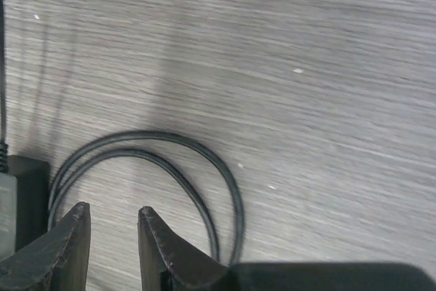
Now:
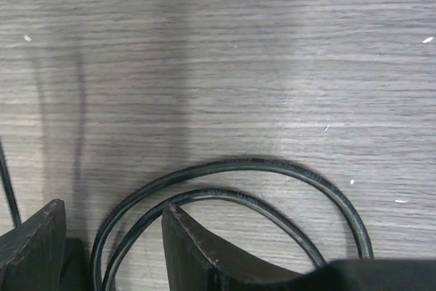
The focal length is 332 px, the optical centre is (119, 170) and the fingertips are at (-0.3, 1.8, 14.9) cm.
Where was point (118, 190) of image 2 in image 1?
[77, 139]
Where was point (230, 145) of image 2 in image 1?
[158, 120]
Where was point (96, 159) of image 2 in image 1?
[66, 112]
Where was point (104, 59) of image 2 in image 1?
[84, 42]
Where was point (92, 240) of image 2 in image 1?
[53, 174]
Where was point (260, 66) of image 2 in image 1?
[187, 67]
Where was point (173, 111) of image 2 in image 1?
[124, 87]
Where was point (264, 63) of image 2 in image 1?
[190, 64]
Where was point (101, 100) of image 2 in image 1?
[77, 70]
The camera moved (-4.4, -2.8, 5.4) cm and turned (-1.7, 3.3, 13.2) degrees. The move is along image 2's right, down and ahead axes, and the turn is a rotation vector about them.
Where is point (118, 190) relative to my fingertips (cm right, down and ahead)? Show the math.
Match in image 1: (77, 139)
Lens distortion: small
With the camera's turn undone = (77, 139) rotated by (1.7, -3.3, -13.2) degrees = (50, 142)
Disparity in x = 50 − 118 = -68 px
Pixels from centre = 50 − 119 = -69 px
Depth = (focal length × move right − pixels from centre × move ahead) / disparity = (332 × (-4.4) − (-69) × 5.4) / (-68) = (-1460.8 − (-372.6)) / (-68) = -1088.2 / (-68) = 16.0 cm
Right of the camera = (x − centre x) × depth / focal length = (118 − 119) × 16.0 / 332 = 0.0 cm
Down from the camera = (y − centre y) × depth / focal length = (190 − 170) × 16.0 / 332 = 1.0 cm
From the fingertips = (right, down, depth) − fingertips = (0.0, 1.0, 16.0) − (-0.3, 1.8, 14.9) = (0.3, -0.8, 1.1) cm
Would the fingertips close on that exact spot? maybe
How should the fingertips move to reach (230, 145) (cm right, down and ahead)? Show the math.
Match in image 1: (158, 120)
Lens distortion: small
With the camera's turn undone = (158, 120) rotated by (1.7, -3.3, -13.2) degrees = (125, 105)
Disparity in x = 125 − 230 = -105 px
Pixels from centre = 125 − 119 = 6 px
Depth = (focal length × move right − pixels from centre × move ahead) / disparity = (332 × (-4.4) − 6 × 5.4) / (-105) = (-1460.8 − 32.4) / (-105) = -1493.2 / (-105) = 14.2 cm
Right of the camera = (x − centre x) × depth / focal length = (230 − 119) × 14.2 / 332 = 4.7 cm
Down from the camera = (y − centre y) × depth / focal length = (145 − 170) × 14.2 / 332 = -1.1 cm
From the fingertips = (right, down, depth) − fingertips = (4.7, -1.1, 14.2) − (-0.3, 1.8, 14.9) = (5.0, -2.9, -0.7) cm
Would the fingertips close on that exact spot? no
